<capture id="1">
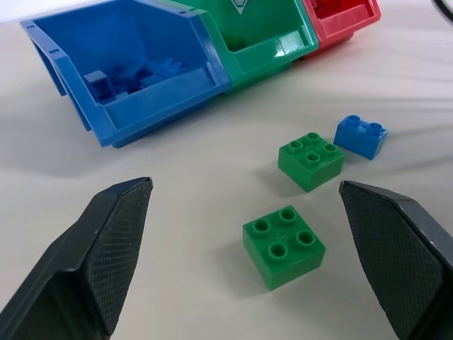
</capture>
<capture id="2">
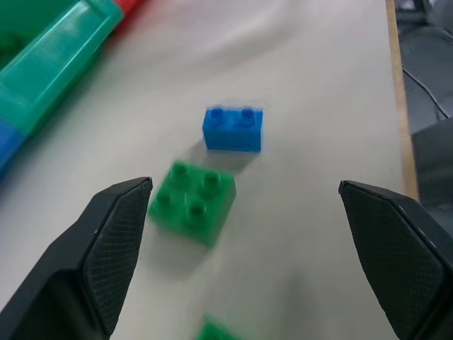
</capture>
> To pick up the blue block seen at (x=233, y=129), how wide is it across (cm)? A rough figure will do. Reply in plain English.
Just about 3 centimetres.
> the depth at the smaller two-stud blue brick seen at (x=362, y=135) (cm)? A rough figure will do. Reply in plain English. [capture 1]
Around 20 centimetres.
